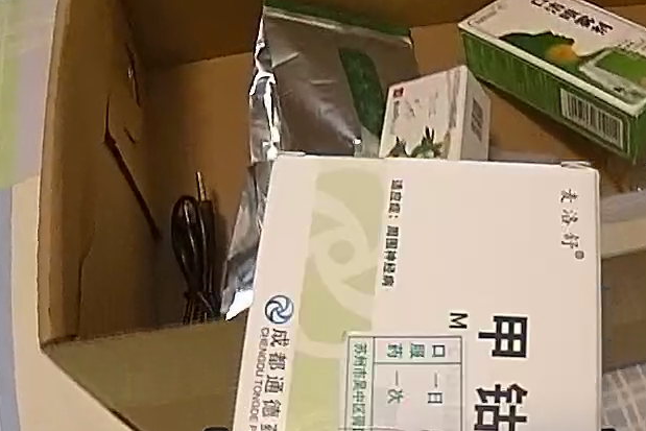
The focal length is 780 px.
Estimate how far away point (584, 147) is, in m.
0.386
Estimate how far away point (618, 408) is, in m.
0.328
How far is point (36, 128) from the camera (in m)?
0.384
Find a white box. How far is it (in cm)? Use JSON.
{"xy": [428, 383], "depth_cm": 14.4}
